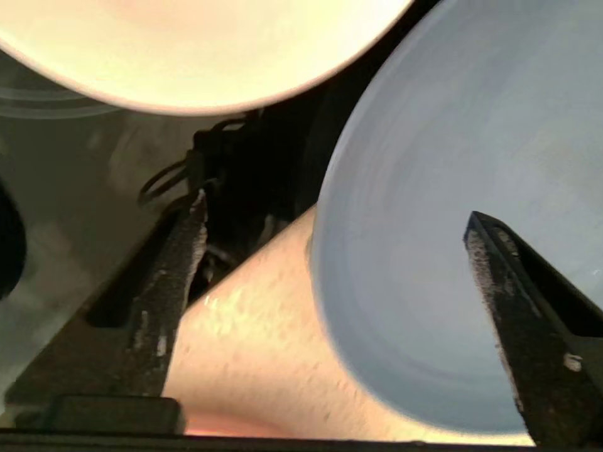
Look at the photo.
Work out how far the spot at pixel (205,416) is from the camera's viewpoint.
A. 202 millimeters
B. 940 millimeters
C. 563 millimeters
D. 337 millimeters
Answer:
A. 202 millimeters
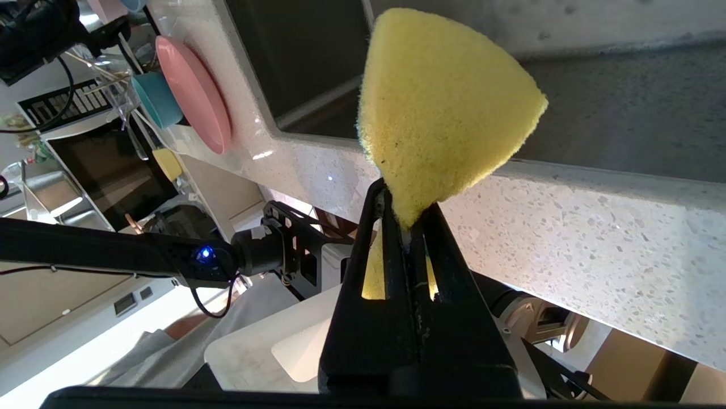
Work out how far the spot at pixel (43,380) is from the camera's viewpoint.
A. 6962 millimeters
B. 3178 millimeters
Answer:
B. 3178 millimeters
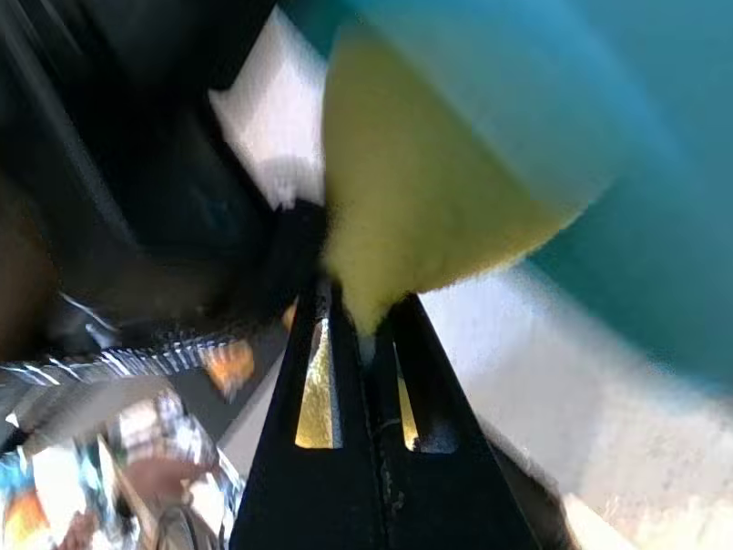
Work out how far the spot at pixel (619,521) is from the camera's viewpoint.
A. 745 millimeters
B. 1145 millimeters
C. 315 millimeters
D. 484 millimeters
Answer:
C. 315 millimeters
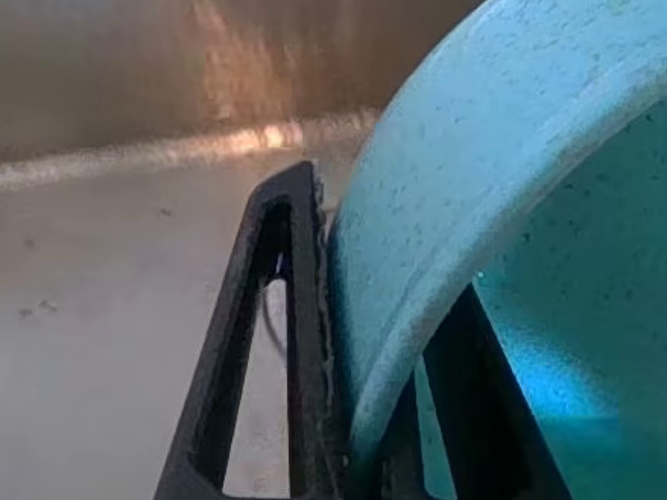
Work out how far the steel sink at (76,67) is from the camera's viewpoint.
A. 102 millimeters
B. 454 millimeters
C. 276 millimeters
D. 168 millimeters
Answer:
B. 454 millimeters
